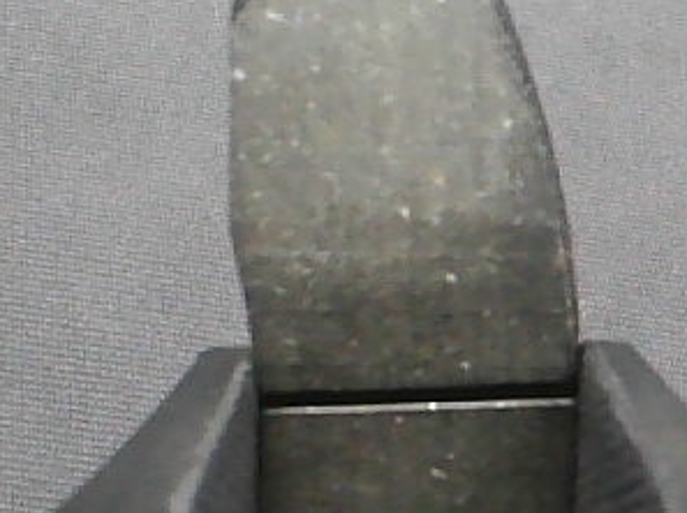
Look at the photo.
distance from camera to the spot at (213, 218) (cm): 39.9
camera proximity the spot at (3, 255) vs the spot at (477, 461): spot at (477, 461)
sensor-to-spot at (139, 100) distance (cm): 42.3
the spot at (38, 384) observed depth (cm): 36.8
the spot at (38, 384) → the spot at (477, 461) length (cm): 26.8
